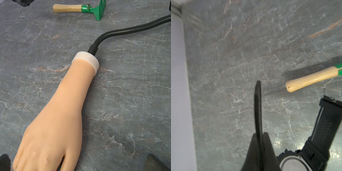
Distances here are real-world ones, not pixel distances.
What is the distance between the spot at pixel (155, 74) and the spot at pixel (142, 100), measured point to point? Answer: approx. 5.2cm
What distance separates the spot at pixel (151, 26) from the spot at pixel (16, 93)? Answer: approx. 30.3cm
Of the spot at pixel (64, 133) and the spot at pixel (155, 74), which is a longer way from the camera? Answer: the spot at pixel (155, 74)
